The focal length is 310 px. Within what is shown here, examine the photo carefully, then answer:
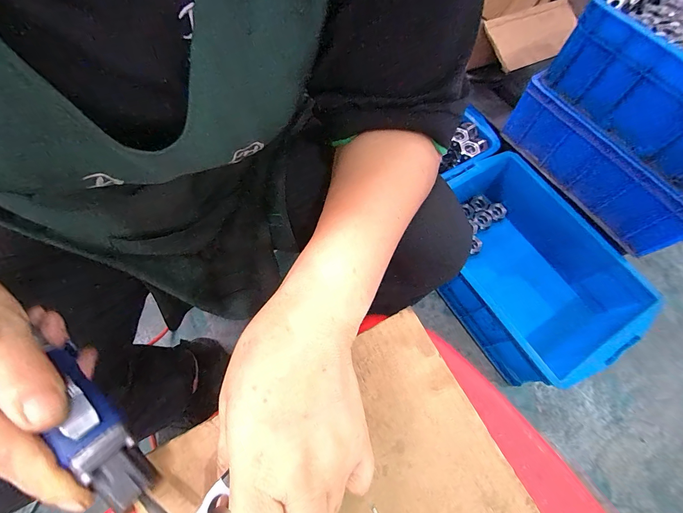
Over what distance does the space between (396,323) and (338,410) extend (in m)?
0.081

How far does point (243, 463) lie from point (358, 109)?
251 mm

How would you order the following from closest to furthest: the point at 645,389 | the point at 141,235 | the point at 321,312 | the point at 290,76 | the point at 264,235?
the point at 321,312 → the point at 290,76 → the point at 141,235 → the point at 264,235 → the point at 645,389

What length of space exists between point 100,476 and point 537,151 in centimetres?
88.1

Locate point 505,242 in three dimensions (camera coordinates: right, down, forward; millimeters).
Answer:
(423, -36, 802)

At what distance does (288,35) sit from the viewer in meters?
0.185

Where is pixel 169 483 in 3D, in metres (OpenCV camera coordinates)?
(-0.098, 0.129, 0.176)

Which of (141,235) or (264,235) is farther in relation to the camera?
(264,235)

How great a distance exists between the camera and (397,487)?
18.1 centimetres

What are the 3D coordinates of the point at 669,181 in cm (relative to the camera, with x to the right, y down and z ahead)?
(56.7, -13.0, 53.7)

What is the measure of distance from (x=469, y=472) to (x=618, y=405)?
74.3 centimetres

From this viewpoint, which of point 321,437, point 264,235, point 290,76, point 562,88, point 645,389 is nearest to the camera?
point 321,437

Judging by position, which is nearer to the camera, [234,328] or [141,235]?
[141,235]

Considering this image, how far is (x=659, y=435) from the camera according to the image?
64.3 cm

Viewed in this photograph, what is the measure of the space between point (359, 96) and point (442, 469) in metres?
0.270

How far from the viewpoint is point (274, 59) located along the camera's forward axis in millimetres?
193

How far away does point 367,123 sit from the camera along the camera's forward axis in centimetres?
26.1

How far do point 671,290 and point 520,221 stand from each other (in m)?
0.419

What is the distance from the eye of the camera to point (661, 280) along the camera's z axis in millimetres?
818

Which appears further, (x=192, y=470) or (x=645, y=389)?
(x=645, y=389)

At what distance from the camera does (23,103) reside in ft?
0.504

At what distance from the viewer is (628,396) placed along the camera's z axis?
67.7 centimetres

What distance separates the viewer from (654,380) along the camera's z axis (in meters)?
0.688
